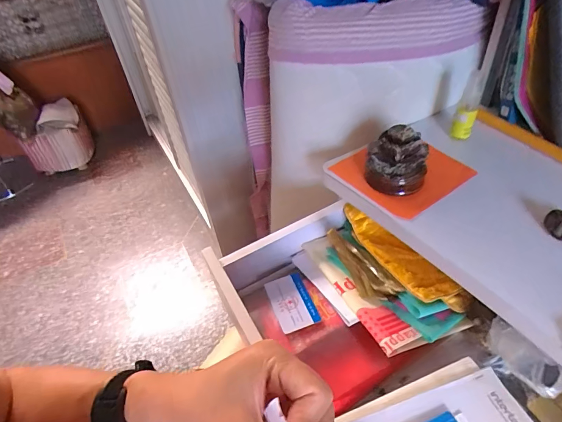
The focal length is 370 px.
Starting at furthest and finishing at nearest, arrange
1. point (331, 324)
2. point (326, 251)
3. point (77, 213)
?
1. point (77, 213)
2. point (326, 251)
3. point (331, 324)

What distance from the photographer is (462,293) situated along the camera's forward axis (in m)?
0.48

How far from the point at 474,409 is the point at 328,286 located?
0.22 m

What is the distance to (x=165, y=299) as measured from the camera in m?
1.34

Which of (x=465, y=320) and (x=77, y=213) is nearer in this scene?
(x=465, y=320)

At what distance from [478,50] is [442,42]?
8.2 centimetres

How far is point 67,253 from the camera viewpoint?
4.942 ft

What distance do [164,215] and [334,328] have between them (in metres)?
1.32

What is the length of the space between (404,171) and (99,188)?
1.67 meters

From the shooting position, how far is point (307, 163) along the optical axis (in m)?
0.71

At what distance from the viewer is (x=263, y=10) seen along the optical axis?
2.278 feet

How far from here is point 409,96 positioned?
604 mm

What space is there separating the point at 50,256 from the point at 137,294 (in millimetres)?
470

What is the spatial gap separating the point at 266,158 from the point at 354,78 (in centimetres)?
41.9

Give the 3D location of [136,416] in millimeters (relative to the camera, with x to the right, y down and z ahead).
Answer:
(-107, 153, 277)

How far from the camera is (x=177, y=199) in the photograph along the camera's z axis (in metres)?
1.70

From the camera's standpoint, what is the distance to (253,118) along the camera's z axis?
0.93m

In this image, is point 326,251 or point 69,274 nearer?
point 326,251

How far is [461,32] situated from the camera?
0.56 m

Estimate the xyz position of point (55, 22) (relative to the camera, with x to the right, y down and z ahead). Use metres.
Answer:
(-1.027, -0.860, 1.695)

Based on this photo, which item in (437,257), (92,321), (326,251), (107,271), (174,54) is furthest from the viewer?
(107,271)

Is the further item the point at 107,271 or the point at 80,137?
the point at 80,137

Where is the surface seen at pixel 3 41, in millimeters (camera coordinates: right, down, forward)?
(-1251, -764, 1679)
